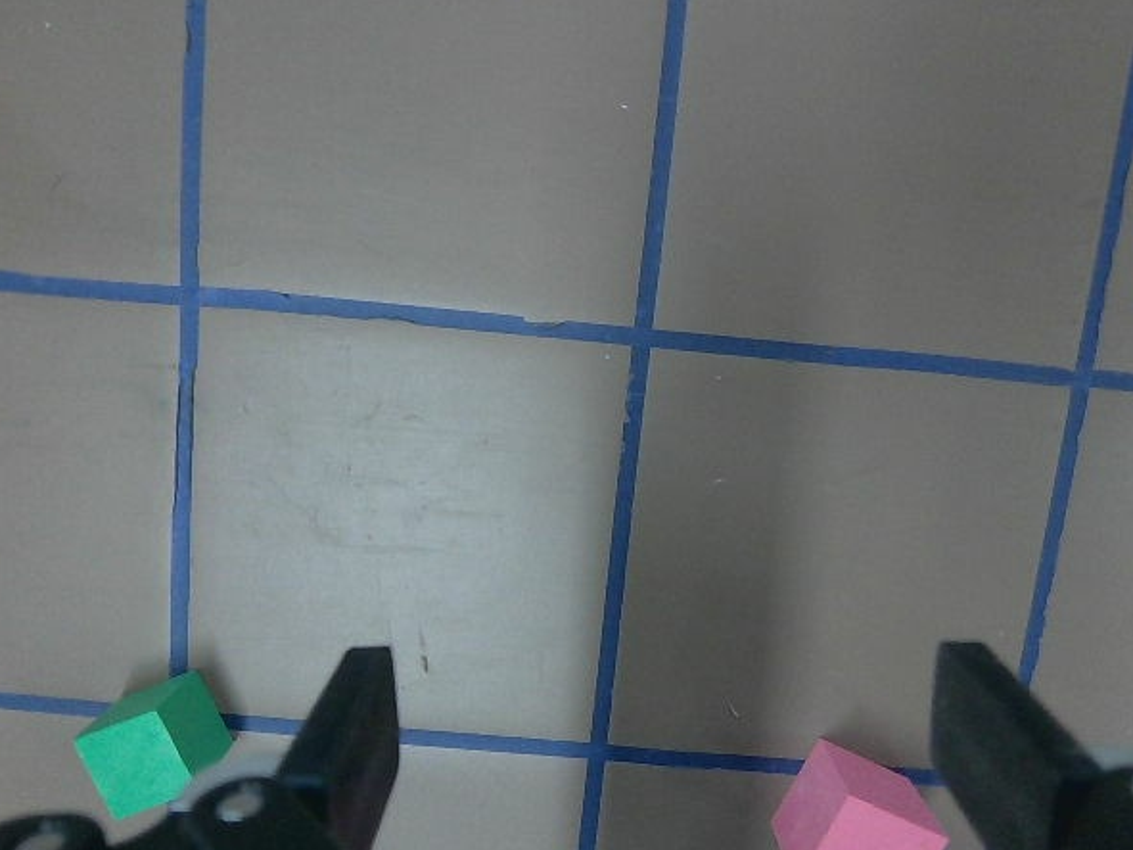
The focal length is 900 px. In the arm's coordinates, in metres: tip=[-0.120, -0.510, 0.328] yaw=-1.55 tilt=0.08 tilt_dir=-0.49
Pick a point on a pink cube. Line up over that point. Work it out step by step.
Pink cube: at (857, 829)
Where the gripper would land: (611, 436)
Error right in the image ≈ 0.123 m
Error up in the image ≈ -0.202 m
Image right, in the arm's axes = (cos(yaw), sin(yaw)) = (cos(-1.55), sin(-1.55)) = (0.021, -1.000)
Image up, in the arm's axes = (-sin(yaw), cos(yaw)) = (1.000, 0.021)
Move = error right × image right + error up × image up = 0.123 × (0.021, -1.000) + (-0.202) × (1.000, 0.021) = (-0.199, -0.127) m
New position = tip + move = (-0.120, -0.510) + (-0.199, -0.127) = (-0.319, -0.637) m
Length of the move = √((-0.199)² + (-0.127)²) = 0.236 m
Lined up to begin with (within 0.02 m)? 0.236 ≥ 0.02, so no
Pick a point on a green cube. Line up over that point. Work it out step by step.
Green cube: at (152, 743)
Where the gripper would land: (611, 436)
Error right in the image ≈ -0.235 m
Error up in the image ≈ -0.146 m
Image right, in the arm's axes = (cos(yaw), sin(yaw)) = (cos(-1.55), sin(-1.55)) = (0.021, -1.000)
Image up, in the arm's axes = (-sin(yaw), cos(yaw)) = (1.000, 0.021)
Move = error right × image right + error up × image up = -0.235 × (0.021, -1.000) + (-0.146) × (1.000, 0.021) = (-0.151, 0.232) m
New position = tip + move = (-0.120, -0.510) + (-0.151, 0.232) = (-0.271, -0.278) m
Length of the move = √((-0.151)² + 0.232²) = 0.277 m
Lined up to begin with (within 0.02 m)? 0.277 ≥ 0.02, so no
